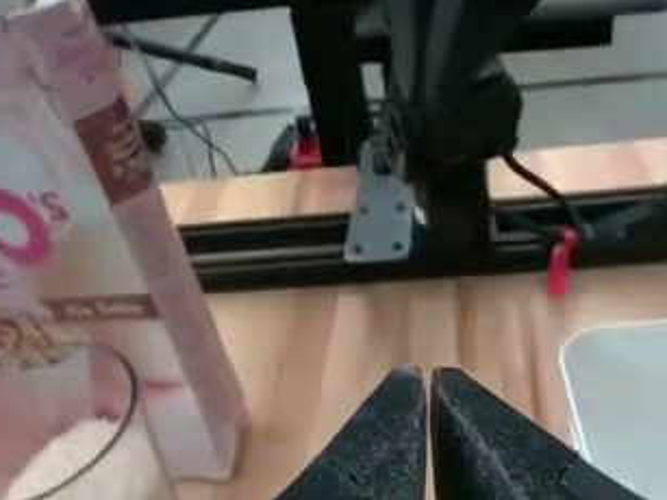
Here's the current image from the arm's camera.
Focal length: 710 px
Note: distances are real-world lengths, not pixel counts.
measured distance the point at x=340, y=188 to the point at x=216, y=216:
11.7 cm
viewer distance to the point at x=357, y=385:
45.1 cm
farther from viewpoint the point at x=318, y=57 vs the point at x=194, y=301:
the point at x=318, y=57
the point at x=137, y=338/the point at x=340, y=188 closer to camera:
the point at x=137, y=338
